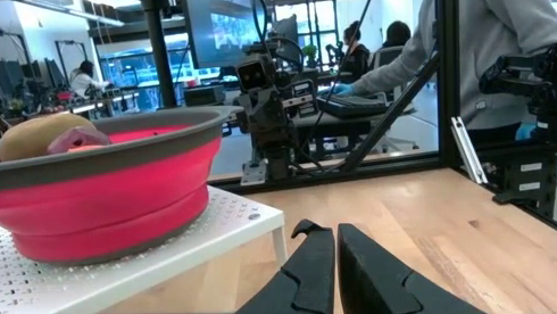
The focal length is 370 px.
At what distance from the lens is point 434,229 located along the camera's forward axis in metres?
0.52

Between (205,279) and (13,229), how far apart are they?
27.5 centimetres

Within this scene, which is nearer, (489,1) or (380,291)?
(380,291)

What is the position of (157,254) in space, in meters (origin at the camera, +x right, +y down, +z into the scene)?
(-0.083, 0.067, 0.254)

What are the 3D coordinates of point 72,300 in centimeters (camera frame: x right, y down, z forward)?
(-11.9, 8.3, 21.4)

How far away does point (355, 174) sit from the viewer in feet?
2.51

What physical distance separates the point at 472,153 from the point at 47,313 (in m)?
0.71

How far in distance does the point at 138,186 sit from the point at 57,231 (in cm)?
5.7

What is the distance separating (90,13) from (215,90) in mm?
4960

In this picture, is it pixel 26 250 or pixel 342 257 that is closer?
pixel 342 257

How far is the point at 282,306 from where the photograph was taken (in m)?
0.06

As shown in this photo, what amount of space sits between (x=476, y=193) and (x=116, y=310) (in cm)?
57.6

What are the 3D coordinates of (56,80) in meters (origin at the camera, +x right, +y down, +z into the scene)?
(-2.912, -1.004, 4.998)

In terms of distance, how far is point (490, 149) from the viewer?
0.79 m

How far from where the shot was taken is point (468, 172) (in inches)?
27.28

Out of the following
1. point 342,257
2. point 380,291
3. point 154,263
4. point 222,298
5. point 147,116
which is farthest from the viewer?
point 222,298

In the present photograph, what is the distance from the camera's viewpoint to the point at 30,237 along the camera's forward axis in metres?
0.24

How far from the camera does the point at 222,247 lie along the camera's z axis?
0.27 metres

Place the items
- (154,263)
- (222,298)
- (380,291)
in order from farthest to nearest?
(222,298) → (154,263) → (380,291)

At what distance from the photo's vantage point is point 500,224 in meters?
0.50

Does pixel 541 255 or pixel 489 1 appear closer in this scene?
pixel 541 255

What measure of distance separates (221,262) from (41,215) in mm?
319

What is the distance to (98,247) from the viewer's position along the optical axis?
23.9 centimetres
